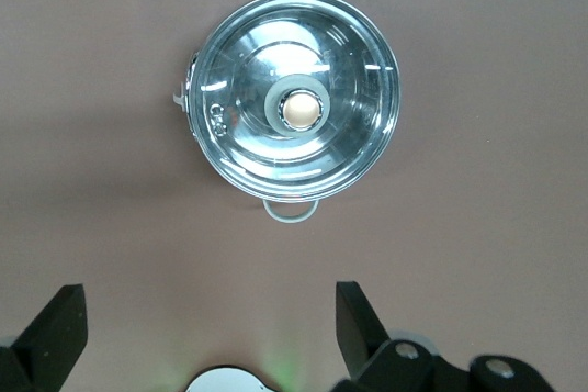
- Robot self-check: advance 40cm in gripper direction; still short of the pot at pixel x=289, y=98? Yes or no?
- No.
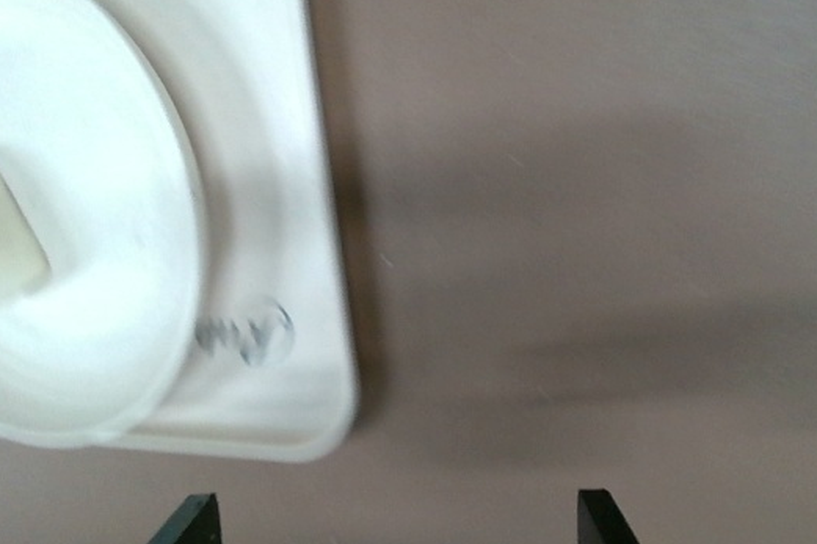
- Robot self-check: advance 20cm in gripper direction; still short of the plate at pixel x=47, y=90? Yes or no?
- No.
